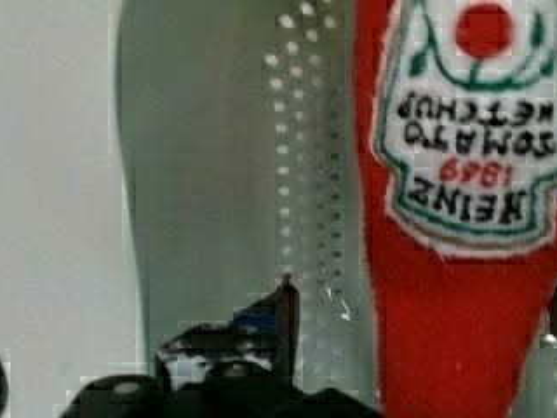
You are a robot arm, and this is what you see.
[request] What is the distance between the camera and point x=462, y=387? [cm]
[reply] 15.4 centimetres.
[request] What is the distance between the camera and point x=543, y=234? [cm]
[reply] 14.0 centimetres.
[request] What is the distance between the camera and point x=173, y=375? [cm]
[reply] 11.2 centimetres.
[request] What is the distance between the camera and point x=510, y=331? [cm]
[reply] 14.9 centimetres.
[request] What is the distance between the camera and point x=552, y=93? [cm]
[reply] 12.9 centimetres.
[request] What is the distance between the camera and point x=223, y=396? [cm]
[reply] 9.7 centimetres.
